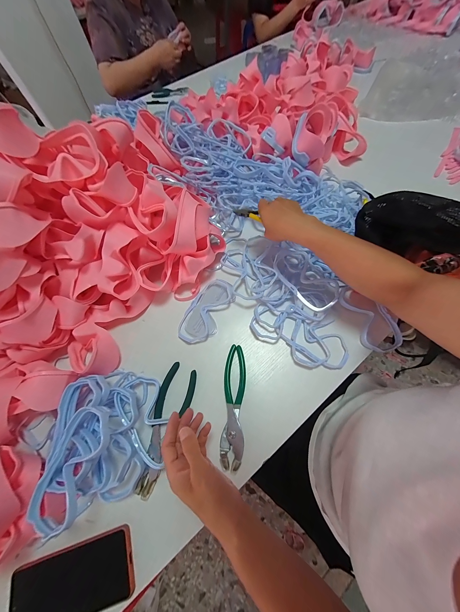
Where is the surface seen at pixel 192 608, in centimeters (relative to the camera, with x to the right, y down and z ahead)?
(-14.3, 114.3, 81.9)

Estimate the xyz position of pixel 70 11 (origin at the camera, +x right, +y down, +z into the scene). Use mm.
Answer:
(-870, -1609, 1185)

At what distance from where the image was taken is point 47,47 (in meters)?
1.179

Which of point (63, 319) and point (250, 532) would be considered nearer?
point (250, 532)

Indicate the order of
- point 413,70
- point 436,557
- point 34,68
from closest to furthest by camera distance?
point 436,557 < point 413,70 < point 34,68

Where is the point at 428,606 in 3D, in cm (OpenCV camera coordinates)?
(14.2, 21.6, 15.6)

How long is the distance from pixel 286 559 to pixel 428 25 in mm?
1939

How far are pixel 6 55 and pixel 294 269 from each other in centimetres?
189.9

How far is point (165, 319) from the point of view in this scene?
1.610ft

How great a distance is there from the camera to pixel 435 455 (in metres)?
0.187

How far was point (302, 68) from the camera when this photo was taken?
0.774 meters

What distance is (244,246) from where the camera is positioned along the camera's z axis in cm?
53.0

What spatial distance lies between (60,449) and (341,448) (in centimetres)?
42.2

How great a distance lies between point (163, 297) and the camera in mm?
496

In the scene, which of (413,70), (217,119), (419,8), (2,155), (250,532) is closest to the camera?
(250,532)

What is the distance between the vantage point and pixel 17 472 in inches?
12.17

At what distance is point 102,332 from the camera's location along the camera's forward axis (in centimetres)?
42.6

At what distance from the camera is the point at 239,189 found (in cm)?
55.7

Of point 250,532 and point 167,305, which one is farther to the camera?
point 167,305

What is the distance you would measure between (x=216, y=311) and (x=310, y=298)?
0.663ft

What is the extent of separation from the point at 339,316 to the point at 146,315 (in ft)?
1.349

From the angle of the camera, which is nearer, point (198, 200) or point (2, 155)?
point (2, 155)

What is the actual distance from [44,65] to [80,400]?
6.084ft
